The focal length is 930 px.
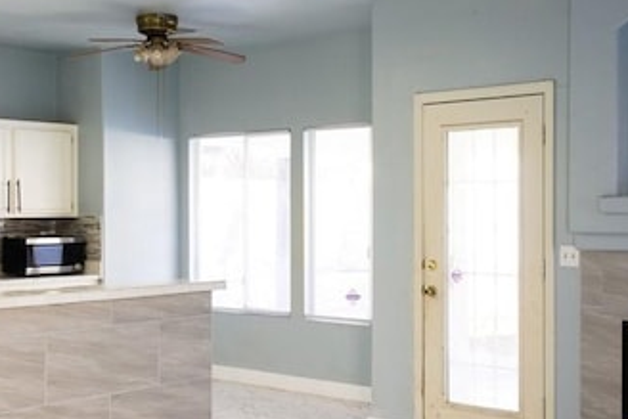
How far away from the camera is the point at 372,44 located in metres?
6.20

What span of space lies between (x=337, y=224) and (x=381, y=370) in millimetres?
1608

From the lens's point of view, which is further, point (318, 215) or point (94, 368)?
point (318, 215)

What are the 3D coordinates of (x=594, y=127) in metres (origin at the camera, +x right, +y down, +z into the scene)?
(1.47, -0.43, 4.83)

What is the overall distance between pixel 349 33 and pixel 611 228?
2.87m

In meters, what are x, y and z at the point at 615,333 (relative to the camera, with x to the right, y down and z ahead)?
(1.57, 0.65, 4.78)

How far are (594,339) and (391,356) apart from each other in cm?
138

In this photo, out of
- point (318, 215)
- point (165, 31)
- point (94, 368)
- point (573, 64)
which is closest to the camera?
point (94, 368)

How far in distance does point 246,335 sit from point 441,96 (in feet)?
9.89

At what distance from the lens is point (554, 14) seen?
5.04 meters

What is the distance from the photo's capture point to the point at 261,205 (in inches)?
300

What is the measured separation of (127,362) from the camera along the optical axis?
424cm

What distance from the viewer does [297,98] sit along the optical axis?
23.9ft

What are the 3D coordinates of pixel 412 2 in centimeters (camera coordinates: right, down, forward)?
(60, -126, 567)

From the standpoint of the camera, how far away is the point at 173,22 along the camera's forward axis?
6165 mm

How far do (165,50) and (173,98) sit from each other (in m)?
2.33

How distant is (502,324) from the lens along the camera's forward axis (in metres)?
5.31

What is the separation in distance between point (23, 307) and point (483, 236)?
8.81 feet

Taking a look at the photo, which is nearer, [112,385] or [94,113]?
[112,385]

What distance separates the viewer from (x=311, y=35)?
704 centimetres

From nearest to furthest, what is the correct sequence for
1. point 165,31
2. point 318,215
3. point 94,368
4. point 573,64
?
point 94,368 → point 573,64 → point 165,31 → point 318,215

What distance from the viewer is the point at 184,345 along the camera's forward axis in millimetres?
4488

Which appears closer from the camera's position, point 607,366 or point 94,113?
point 607,366
